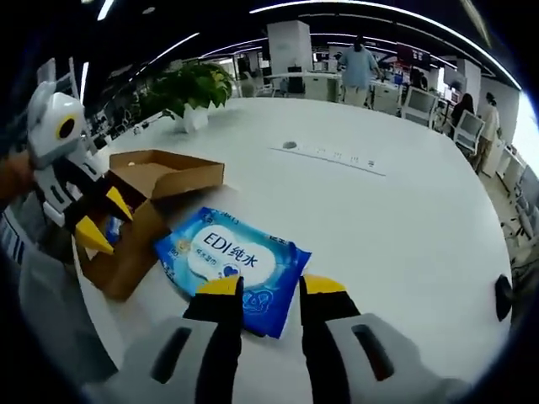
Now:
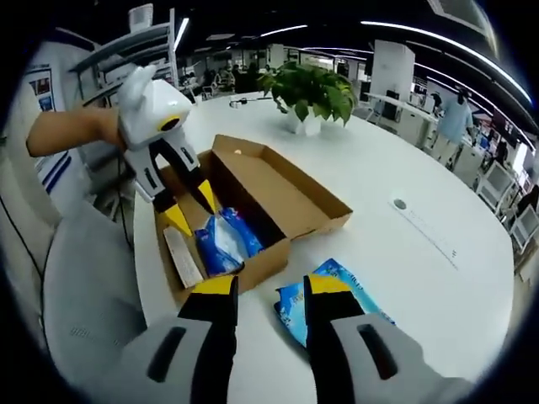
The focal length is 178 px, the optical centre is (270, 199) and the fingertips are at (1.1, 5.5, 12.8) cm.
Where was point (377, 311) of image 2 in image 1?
[262, 237]
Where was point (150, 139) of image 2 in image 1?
[52, 153]
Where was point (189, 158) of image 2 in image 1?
[92, 171]
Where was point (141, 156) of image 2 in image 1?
[46, 174]
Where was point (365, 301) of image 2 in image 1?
[244, 232]
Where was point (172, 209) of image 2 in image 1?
[83, 223]
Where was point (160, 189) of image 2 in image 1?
[67, 203]
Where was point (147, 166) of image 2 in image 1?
[53, 183]
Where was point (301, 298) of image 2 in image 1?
[180, 249]
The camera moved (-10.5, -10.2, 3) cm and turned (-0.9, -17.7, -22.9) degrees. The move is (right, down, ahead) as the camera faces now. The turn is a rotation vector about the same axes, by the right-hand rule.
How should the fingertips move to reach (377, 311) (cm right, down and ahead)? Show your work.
Same point in image 1: (262, 237)
Lens distortion: too large to triangulate
Depth by eye ≈ 17.0 cm
Right of the camera ≈ 14.4 cm
Down from the camera ≈ 15.2 cm
Offset = (right, down, depth) - fingertips = (14.4, 15.2, 17.0) - (1.1, 5.5, 12.8) = (13.3, 9.7, 4.2) cm
Between the fingers? no
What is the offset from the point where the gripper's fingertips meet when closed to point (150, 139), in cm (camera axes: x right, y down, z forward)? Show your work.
Same point in image 1: (52, 153)
Lens distortion: too large to triangulate
Depth by eye ≈ 15.3 cm
Right of the camera ≈ -13.0 cm
Down from the camera ≈ -6.5 cm
Offset = (right, down, depth) - fingertips = (-13.0, -6.5, 15.3) - (1.1, 5.5, 12.8) = (-14.1, -12.0, 2.5) cm
Between the fingers? no
